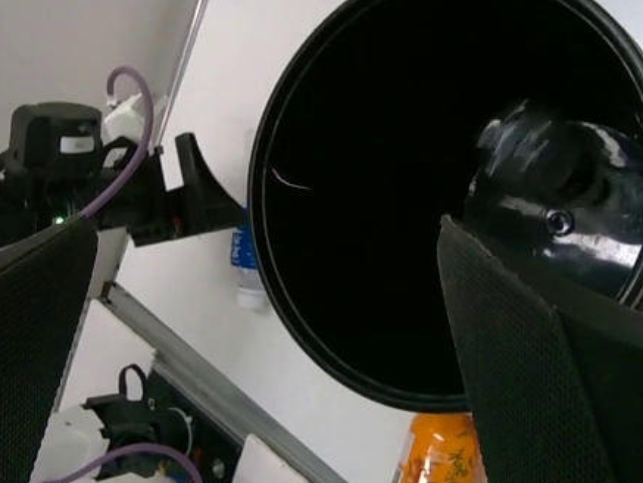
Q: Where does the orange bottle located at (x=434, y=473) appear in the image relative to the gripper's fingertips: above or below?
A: Below
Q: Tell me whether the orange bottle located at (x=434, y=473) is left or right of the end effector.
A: Right
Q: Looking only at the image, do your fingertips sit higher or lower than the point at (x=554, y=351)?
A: Higher
